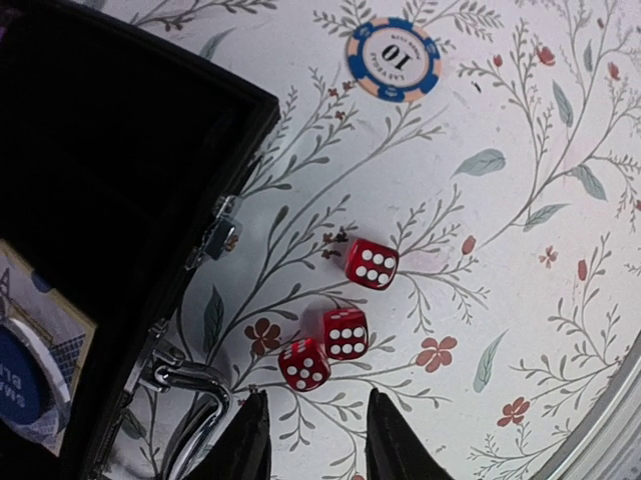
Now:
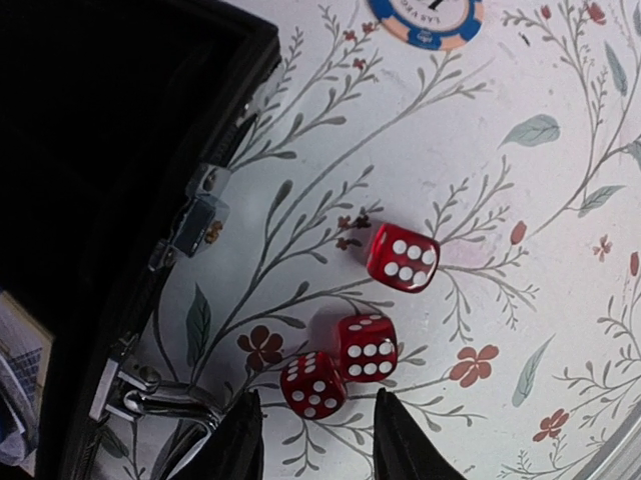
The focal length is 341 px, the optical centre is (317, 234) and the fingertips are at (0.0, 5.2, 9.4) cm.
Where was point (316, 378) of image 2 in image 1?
[306, 356]
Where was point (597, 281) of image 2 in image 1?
[545, 285]
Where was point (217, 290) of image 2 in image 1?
[230, 289]
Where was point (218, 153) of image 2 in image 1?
[235, 186]
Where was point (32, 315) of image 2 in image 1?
[78, 308]
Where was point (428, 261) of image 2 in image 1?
[389, 265]
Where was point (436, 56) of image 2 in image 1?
[400, 107]
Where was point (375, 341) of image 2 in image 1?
[350, 326]
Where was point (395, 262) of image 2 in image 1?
[364, 266]
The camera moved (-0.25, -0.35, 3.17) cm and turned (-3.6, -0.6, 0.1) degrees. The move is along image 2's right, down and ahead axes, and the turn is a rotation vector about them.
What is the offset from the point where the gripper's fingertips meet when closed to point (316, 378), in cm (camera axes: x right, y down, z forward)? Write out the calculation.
Same point in image 1: (306, 356)
Lens distortion: small
With the camera's turn undone = (306, 356) rotated by (3.6, 0.6, -0.1) degrees = (310, 332)
Parallax in y = 332 - 378 = -46 px
Pixels from centre = 332 - 234 = 98 px
Depth = (focal length · move down - pixels from centre · move ahead) / parallax = (341 · (-0.35) - 98 · 3.17) / (-46) = (-119.35 - 310.66) / (-46) = -430.01 / (-46) = 9.3 cm
Right of the camera ≈ 0.0 cm
Down from the camera ≈ 4.2 cm
From the fingertips = (right, down, depth) - fingertips = (0.0, 4.2, 9.3) - (0.0, 5.2, 9.4) = (0.0, -1.0, -0.1) cm
Between the fingers? yes
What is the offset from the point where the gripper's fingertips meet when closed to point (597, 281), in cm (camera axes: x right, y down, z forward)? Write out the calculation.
Same point in image 1: (545, 285)
Lens distortion: too large to triangulate
Depth ≈ 10.3 cm
Right of the camera ≈ 11.1 cm
Down from the camera ≈ 1.8 cm
From the fingertips = (right, down, depth) - fingertips = (11.1, 1.8, 10.3) - (0.0, 5.2, 9.4) = (11.1, -3.4, 0.9) cm
Between the fingers? no
